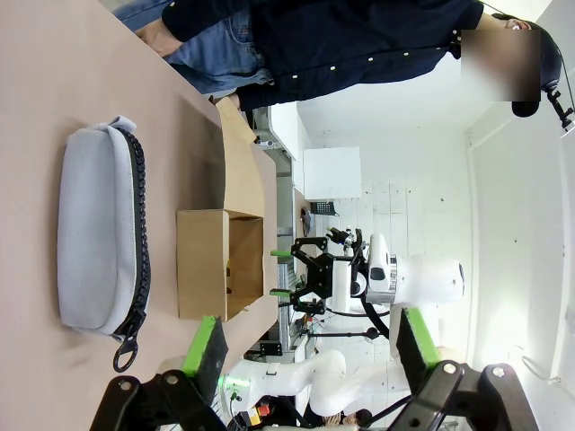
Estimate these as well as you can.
- point (x=387, y=17) depth estimate (cm): 53
- closer to camera (point (x=437, y=124) vs point (x=505, y=317)): point (x=505, y=317)
- distance between point (x=490, y=161) and point (x=505, y=317) (cm): 149
- depth gap point (x=469, y=134) vs point (x=427, y=415) (cm): 309
- dist point (x=387, y=17) to point (x=427, y=415) (cm): 66
- measured depth of point (x=490, y=161) (cm): 273
- distance camera to point (x=89, y=169) (cm): 27
- point (x=89, y=169) to point (x=469, y=134) straight line (cm): 376
